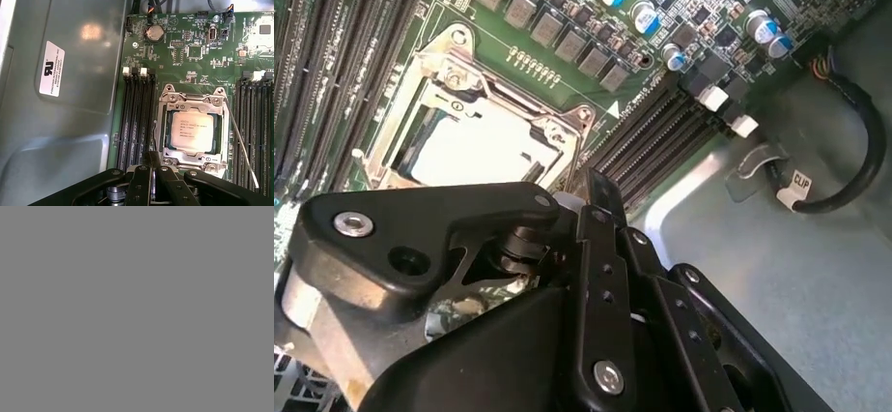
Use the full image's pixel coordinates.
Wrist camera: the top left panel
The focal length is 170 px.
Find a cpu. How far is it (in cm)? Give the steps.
Position in the image: (191, 131)
Opposite edges: (170, 131), (213, 132)
Span in pixels = √((213 − 170)² + (132 − 131)²) = 43 px
Physical span ≈ 4.3 cm
Depth = focal length × physical span / span in pixels = 170 × 4.3 / 43 = 17.0 cm
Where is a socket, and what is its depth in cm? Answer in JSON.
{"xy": [171, 129], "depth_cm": 18.3}
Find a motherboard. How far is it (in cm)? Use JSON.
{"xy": [192, 47], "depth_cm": 19.8}
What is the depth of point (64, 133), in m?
0.119
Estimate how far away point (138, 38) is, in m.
0.212
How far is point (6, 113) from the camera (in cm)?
7.5
